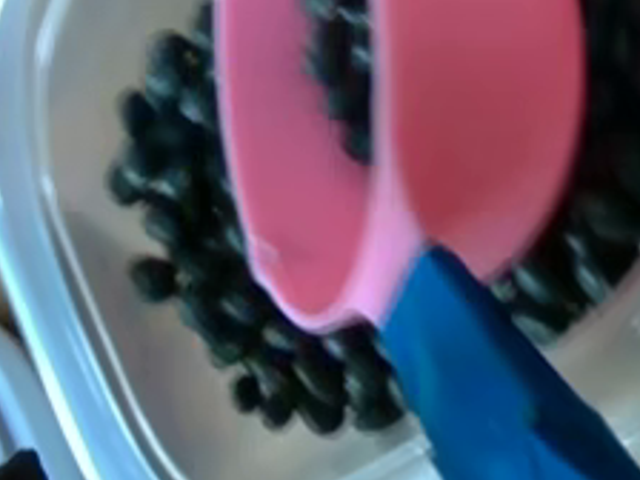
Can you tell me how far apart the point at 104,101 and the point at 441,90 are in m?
0.11

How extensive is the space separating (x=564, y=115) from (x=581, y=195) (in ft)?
0.07

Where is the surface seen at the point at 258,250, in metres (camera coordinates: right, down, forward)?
(-0.009, 0.001, 0.156)

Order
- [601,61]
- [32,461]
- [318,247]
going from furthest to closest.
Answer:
[318,247] → [601,61] → [32,461]

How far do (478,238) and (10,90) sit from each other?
0.363 ft

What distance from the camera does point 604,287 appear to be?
135mm

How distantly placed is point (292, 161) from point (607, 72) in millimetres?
58

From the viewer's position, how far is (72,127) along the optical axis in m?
0.20

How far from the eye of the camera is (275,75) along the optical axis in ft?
0.54

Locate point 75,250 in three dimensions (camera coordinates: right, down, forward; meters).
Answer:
(-0.046, 0.002, 0.194)

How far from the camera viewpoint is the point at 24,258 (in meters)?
0.19

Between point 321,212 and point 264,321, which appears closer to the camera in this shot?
point 321,212

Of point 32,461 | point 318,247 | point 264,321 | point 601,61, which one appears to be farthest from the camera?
point 264,321

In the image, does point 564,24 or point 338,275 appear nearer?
point 564,24

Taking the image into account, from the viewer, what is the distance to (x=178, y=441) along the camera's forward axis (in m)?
0.18

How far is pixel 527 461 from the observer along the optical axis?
7.7cm

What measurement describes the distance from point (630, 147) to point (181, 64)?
0.09 metres

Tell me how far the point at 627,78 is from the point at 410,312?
5.6 centimetres

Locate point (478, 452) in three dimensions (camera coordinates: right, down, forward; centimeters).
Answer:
(1.5, 1.9, 8.5)

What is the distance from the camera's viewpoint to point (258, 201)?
161 mm

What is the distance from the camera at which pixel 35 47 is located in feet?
0.60

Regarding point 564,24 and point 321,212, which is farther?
point 321,212

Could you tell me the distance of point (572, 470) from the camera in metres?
0.07
